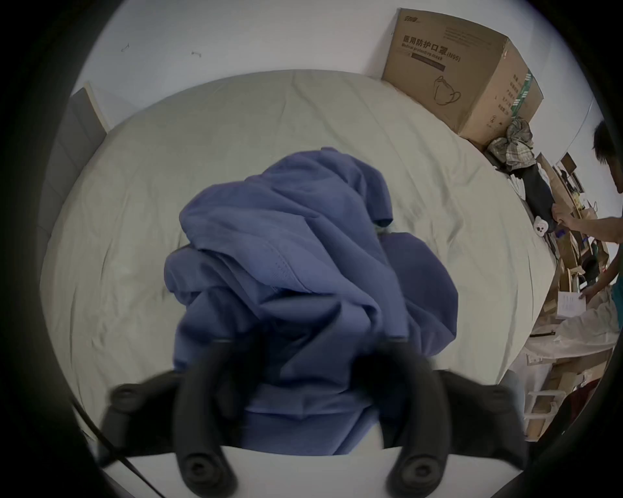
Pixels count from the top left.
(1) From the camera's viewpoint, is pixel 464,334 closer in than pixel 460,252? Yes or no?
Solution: yes
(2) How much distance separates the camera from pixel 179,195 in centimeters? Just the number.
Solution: 20.8
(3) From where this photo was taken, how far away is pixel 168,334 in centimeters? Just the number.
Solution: 13.7
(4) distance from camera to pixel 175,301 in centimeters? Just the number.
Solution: 15.2
